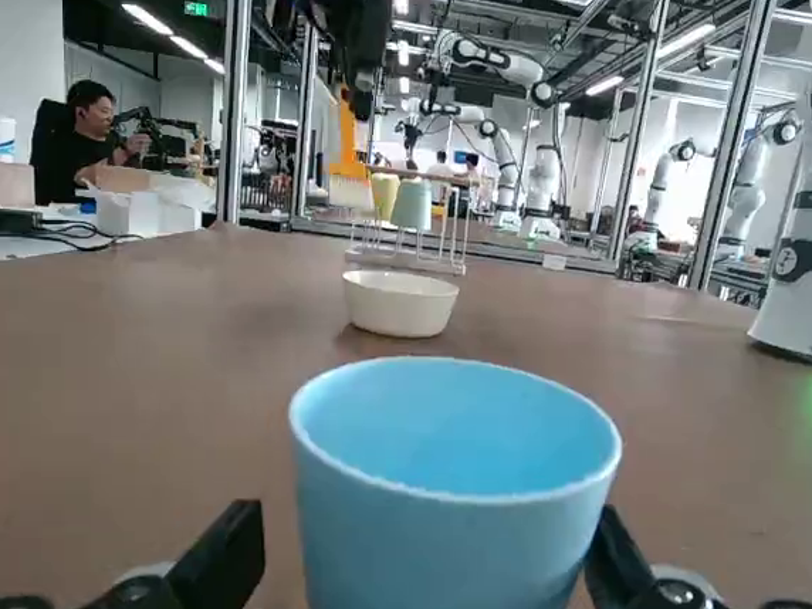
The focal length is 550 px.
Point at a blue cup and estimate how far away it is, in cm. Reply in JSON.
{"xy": [456, 477], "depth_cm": 16.2}
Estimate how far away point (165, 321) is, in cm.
46.7
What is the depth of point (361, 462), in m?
0.150
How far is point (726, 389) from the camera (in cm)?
50.8
